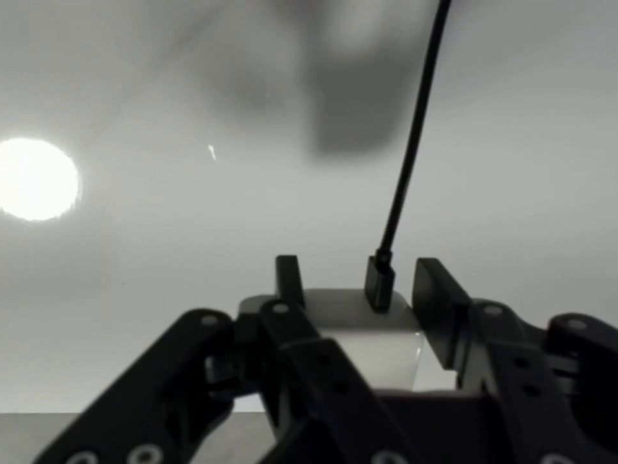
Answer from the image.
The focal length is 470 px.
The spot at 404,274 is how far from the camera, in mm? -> ~322 millimetres.
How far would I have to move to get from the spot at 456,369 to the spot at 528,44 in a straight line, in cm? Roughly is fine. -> ~19 centimetres.
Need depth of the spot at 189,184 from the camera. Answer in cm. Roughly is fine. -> ~24 centimetres.
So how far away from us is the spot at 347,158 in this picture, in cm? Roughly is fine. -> ~26 centimetres.
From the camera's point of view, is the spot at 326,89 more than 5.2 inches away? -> Yes.
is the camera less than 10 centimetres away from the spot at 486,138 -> No.
